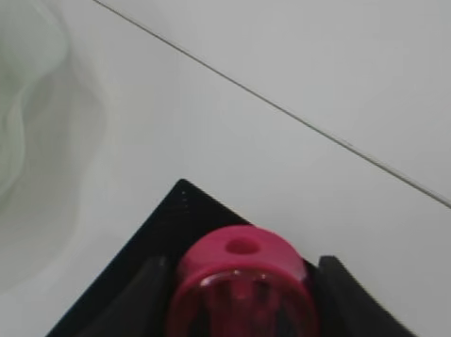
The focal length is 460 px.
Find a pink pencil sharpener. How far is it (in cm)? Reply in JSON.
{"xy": [242, 308], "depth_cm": 9.9}
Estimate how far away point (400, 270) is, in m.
0.24
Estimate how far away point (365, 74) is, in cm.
29.4
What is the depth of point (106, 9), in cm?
30.7
